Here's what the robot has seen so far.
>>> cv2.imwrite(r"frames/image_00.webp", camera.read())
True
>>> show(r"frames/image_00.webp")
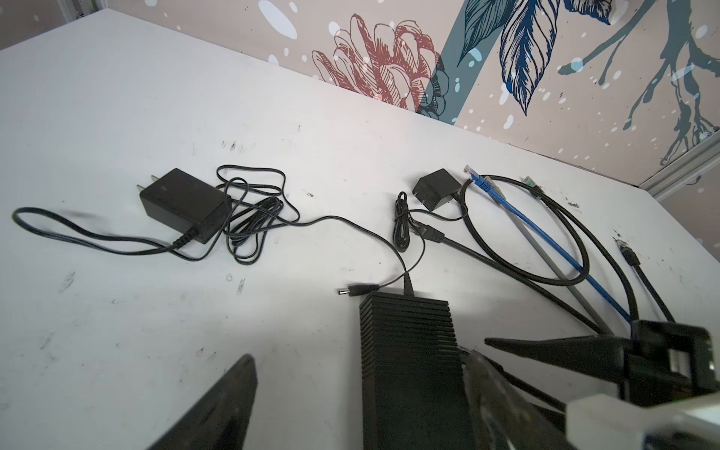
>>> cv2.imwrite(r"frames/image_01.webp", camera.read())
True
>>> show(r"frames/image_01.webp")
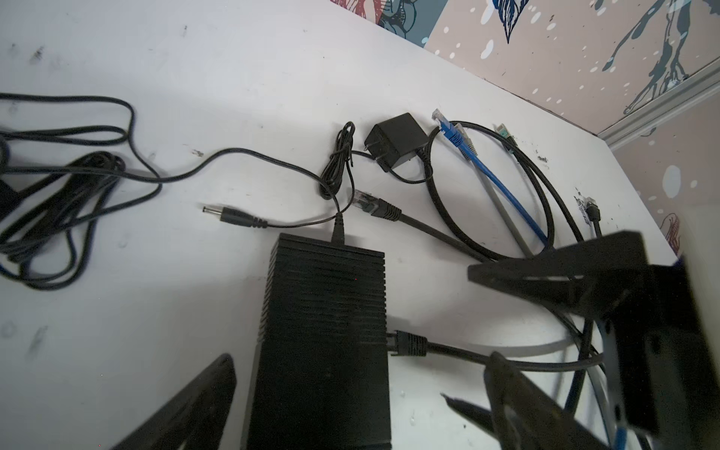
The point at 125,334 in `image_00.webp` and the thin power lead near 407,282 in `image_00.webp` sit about 7.6 inches from each other.
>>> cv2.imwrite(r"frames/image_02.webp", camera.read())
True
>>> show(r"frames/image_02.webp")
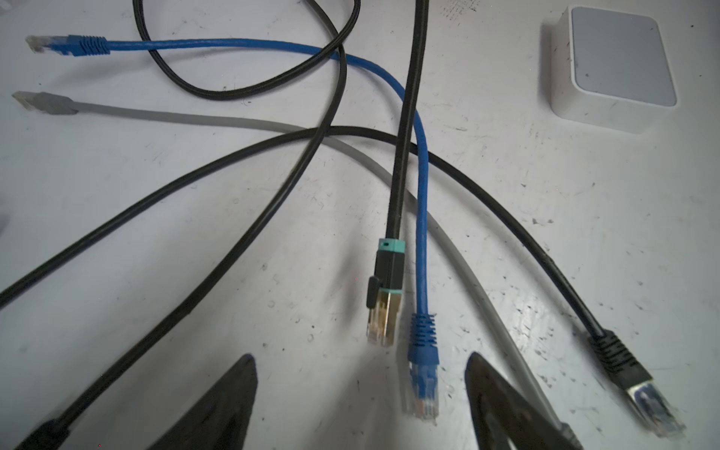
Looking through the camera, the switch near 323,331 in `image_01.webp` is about 5.0 inches away.
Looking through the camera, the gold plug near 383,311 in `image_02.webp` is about 4.2 inches away.
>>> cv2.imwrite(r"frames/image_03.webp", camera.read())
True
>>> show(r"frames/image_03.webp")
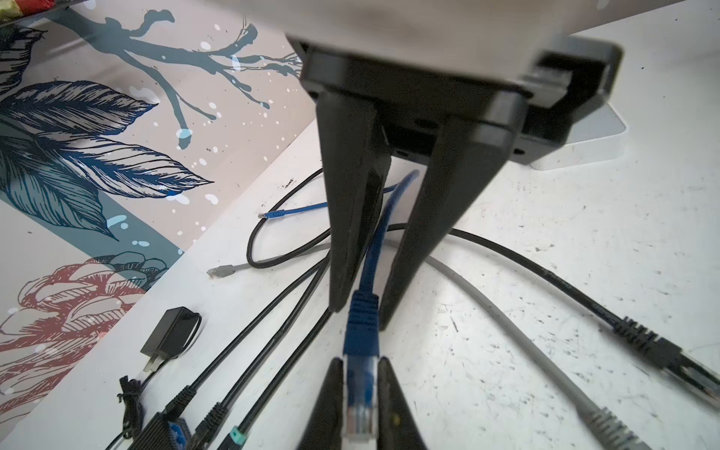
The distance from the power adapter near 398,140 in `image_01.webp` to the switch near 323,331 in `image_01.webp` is 6.2 inches.
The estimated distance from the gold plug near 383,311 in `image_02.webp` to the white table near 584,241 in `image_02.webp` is 5.5 inches.
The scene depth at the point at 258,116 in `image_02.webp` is 7.9 inches.
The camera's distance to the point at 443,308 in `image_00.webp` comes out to 7.7 inches.
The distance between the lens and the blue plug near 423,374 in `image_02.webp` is 4.8 inches.
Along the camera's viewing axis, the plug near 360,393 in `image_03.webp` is 3.2 inches out.
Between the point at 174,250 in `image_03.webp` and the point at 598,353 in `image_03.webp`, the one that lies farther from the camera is the point at 174,250 in `image_03.webp`.
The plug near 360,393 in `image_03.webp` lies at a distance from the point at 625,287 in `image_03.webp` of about 7.3 inches.
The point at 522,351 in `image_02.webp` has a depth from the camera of 5.3 inches.
